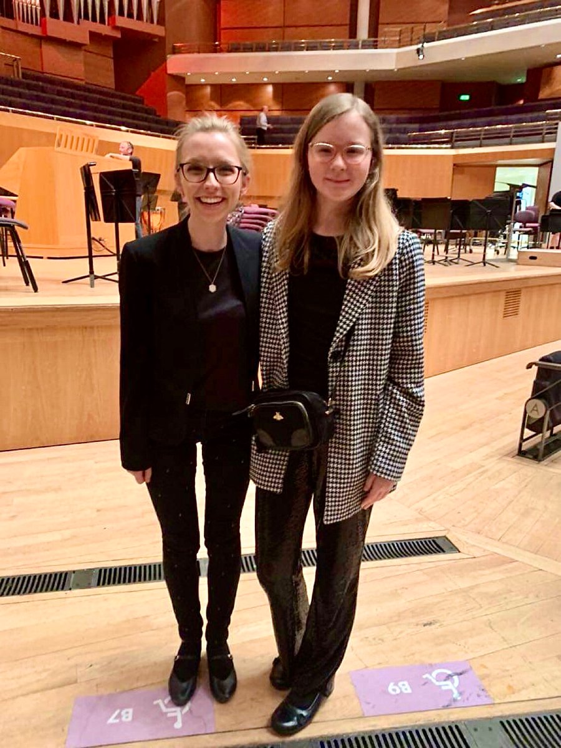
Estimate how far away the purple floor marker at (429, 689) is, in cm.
127.9
